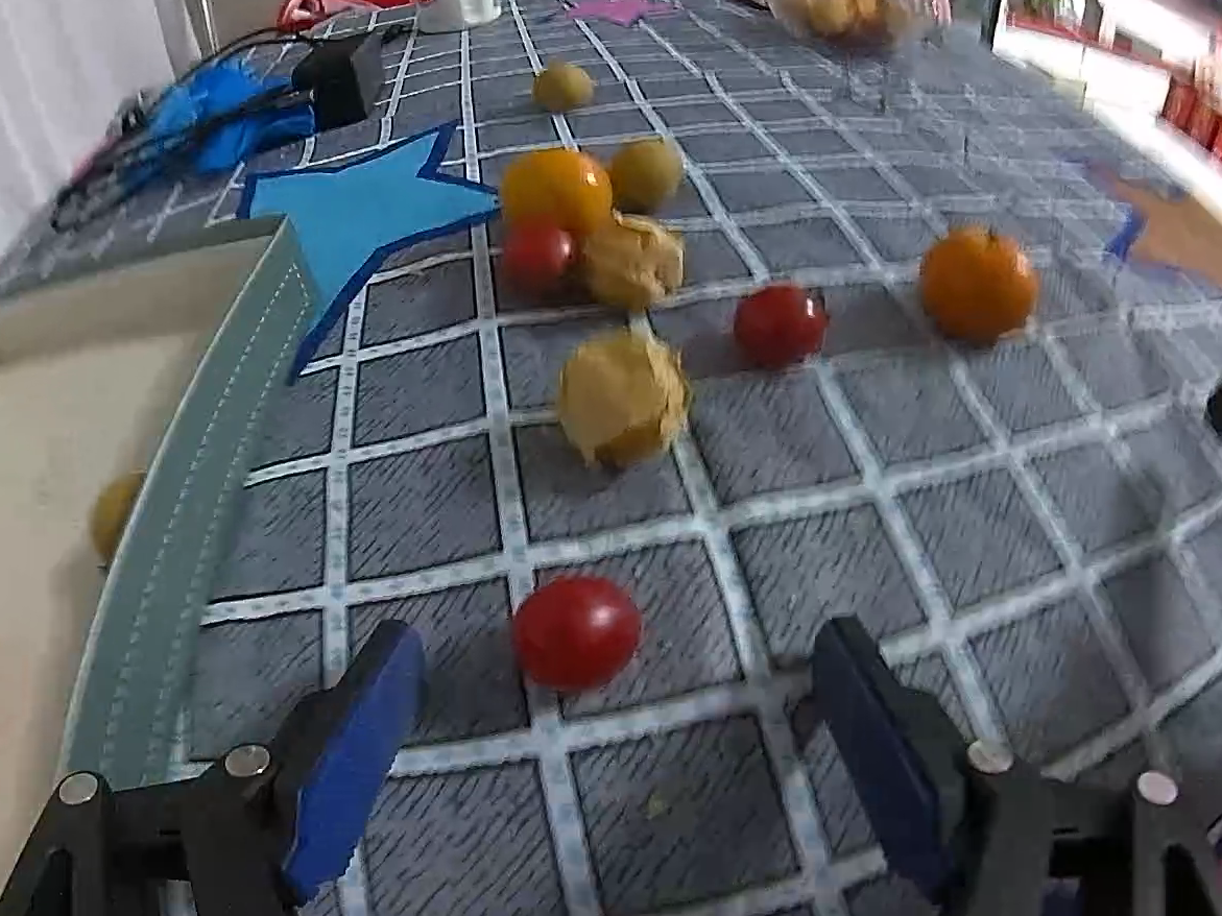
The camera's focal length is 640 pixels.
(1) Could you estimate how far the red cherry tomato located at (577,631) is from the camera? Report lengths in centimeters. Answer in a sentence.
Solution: In camera coordinates, the red cherry tomato located at (577,631) has a depth of 10.5 centimeters.
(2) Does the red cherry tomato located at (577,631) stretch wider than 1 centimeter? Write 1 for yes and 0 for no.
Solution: 1
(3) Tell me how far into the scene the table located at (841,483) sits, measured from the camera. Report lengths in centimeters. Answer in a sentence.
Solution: In camera coordinates, the table located at (841,483) has a depth of 14.3 centimeters.
